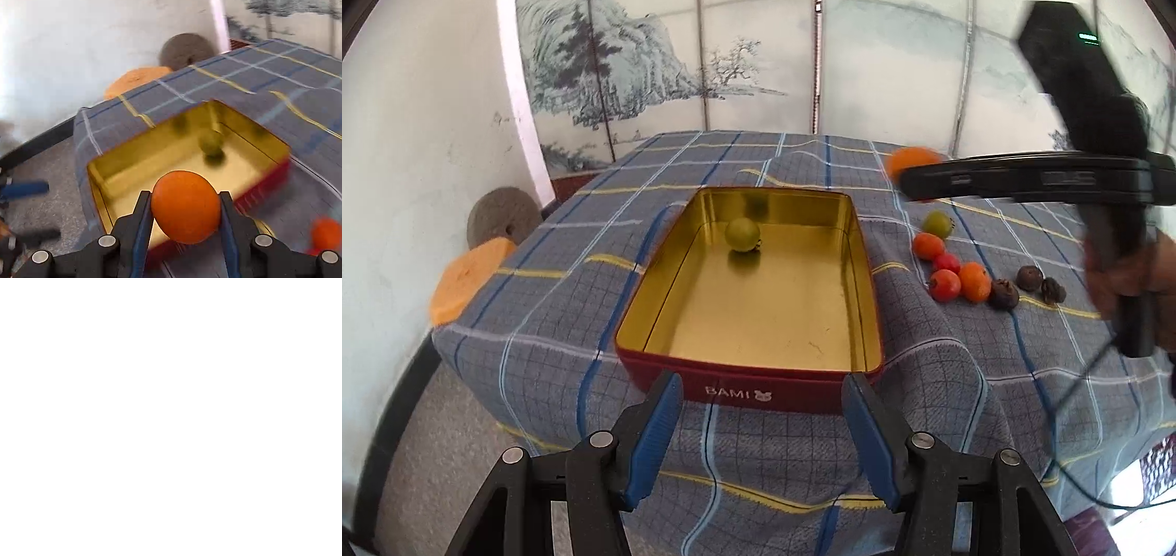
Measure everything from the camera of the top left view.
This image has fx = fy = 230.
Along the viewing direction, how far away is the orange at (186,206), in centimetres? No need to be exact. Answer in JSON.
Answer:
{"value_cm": 10}
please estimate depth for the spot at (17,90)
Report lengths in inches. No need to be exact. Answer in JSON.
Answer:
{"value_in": 57}
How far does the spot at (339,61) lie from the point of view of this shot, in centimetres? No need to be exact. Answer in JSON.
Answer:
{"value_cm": 48}
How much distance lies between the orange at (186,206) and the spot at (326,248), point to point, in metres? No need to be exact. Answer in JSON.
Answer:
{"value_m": 0.18}
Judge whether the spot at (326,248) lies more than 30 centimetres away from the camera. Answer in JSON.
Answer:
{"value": false}
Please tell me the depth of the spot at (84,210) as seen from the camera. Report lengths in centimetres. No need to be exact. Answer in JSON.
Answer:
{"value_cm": 32}
